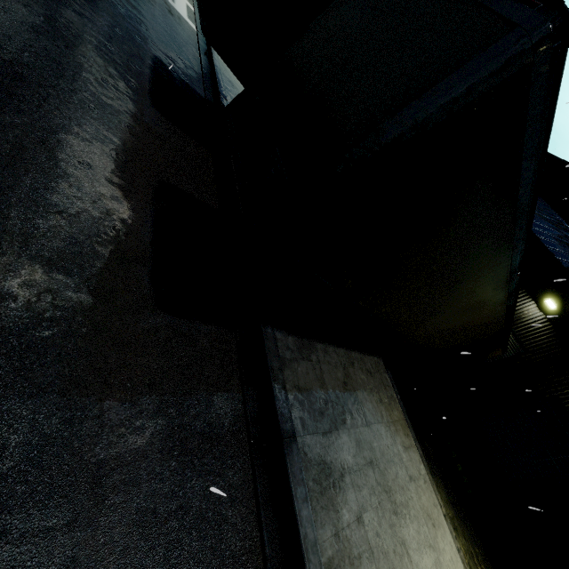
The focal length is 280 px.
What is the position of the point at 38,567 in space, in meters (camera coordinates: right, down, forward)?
(-1.77, 2.03, 2.04)

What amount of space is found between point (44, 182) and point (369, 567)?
6830mm

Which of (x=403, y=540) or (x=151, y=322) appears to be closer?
(x=151, y=322)

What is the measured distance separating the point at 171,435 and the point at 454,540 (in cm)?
957

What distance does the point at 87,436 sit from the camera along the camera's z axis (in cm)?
262

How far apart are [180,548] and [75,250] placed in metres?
3.36

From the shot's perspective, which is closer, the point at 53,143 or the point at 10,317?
the point at 10,317

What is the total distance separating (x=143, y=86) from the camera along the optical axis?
636cm

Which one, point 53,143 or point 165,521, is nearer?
point 165,521

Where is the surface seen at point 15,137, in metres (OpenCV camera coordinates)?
(-3.29, -1.80, 3.48)

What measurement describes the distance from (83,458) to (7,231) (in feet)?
7.79

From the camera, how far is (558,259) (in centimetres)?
882

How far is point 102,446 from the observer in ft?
8.73

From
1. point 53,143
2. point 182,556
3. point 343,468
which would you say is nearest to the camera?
point 182,556

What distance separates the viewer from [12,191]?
3.15 metres

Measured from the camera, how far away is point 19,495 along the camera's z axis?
2.13 metres

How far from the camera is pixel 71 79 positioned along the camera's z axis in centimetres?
472

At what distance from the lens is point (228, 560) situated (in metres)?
3.01

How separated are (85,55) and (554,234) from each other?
1506 centimetres

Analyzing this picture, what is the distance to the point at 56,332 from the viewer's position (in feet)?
9.27

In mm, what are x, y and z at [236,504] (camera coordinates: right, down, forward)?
(-573, 2601, 3363)

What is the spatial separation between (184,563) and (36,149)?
16.3 feet

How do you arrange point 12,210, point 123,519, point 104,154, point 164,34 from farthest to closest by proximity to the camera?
point 164,34
point 104,154
point 12,210
point 123,519
